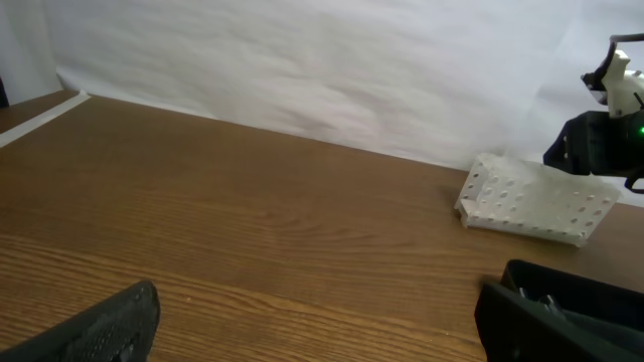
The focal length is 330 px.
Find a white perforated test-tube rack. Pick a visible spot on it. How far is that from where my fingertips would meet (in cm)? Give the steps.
Where the fingertips would meet: pixel (315, 302), depth ≈ 9.6 cm
White perforated test-tube rack: pixel (521, 197), depth ≈ 43.9 cm
Ahead = object depth − fingertip depth = 43.9 − 9.6 = 34.3 cm
Right of the fingertips ≈ 28.0 cm
Down from the fingertips ≈ -1.4 cm
Distance = √(ahead² + right² + down²) = √(34.3² + 28.0² + (-1.4)²) = 44.3 cm
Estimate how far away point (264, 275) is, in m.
0.33
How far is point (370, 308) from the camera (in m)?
0.31
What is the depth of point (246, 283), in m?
0.32
